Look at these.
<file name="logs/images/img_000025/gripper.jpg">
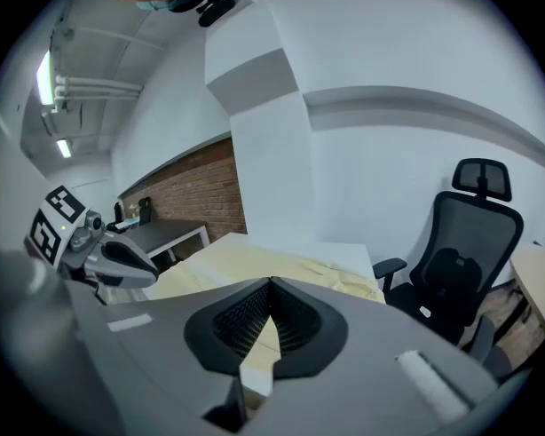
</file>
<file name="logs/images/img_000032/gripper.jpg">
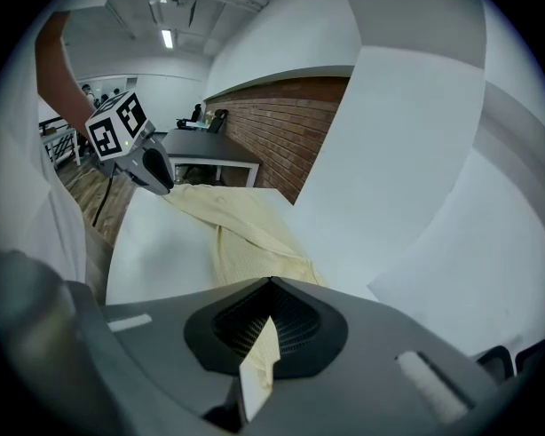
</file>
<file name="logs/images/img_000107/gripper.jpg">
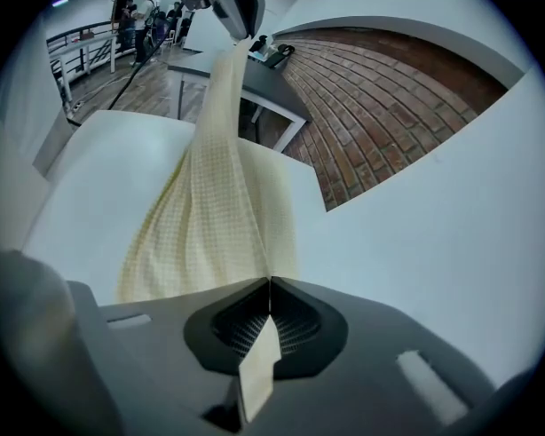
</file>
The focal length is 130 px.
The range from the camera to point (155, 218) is 14.3 centimetres.
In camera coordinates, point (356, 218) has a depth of 24.6 centimetres.
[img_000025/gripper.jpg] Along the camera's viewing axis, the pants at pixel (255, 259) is 56.8 centimetres out.
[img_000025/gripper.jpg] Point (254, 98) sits 52.5 centimetres from the camera.
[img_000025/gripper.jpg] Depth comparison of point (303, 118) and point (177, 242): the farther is point (177, 242).
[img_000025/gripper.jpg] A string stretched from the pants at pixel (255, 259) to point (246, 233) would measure 58.8 centimetres.
